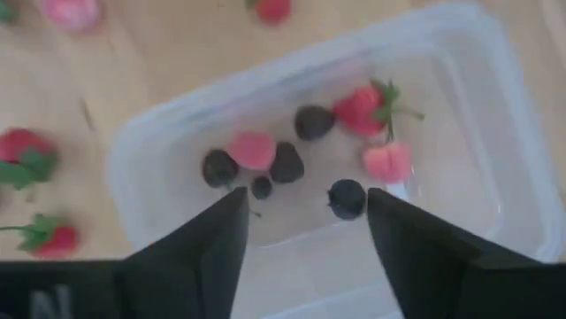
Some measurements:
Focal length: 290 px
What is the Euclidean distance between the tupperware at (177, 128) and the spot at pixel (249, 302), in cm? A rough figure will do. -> 13 centimeters.
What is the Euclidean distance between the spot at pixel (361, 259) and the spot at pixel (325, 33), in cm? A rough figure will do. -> 16 centimeters.
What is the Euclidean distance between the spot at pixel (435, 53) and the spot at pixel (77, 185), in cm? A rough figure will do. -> 27 centimeters.
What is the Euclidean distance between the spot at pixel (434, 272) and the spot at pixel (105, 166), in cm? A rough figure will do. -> 21 centimeters.
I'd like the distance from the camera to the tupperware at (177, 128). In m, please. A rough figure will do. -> 0.20 meters.
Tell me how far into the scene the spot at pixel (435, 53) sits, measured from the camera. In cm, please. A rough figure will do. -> 20 centimeters.
